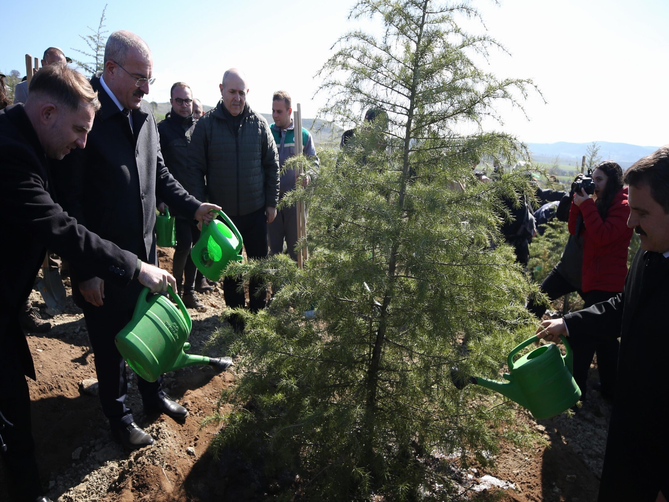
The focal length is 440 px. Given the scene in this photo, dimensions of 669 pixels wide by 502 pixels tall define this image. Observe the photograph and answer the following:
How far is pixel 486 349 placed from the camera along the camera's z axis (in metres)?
2.32

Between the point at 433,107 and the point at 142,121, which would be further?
the point at 142,121

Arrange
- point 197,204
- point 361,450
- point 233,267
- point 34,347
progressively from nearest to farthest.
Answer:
point 361,450 < point 233,267 < point 197,204 < point 34,347

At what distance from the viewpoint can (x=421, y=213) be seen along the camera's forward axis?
7.16ft

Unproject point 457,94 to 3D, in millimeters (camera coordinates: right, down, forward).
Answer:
(611, -777, 2174)

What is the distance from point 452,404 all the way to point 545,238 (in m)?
5.03

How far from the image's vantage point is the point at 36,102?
2092mm

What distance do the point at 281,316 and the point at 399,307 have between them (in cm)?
69

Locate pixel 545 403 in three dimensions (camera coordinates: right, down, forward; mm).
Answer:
(1005, 730, 2077)

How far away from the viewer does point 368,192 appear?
87.9 inches

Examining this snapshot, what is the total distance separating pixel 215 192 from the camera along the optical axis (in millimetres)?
4199

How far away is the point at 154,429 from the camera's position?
3.00 metres

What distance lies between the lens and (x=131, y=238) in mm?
2721

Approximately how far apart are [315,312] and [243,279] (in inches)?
17.8

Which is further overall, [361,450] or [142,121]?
[142,121]

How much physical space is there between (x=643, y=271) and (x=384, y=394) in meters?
1.48

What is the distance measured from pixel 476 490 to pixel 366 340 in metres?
1.27

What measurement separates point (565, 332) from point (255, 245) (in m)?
2.92

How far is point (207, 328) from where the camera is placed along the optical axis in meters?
4.65

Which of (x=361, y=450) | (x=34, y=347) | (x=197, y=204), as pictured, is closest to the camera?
(x=361, y=450)

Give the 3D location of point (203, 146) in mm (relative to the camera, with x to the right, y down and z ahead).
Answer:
(-1243, -992, 4165)

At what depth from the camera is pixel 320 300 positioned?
2.24 metres

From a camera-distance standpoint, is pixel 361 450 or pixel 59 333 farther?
pixel 59 333
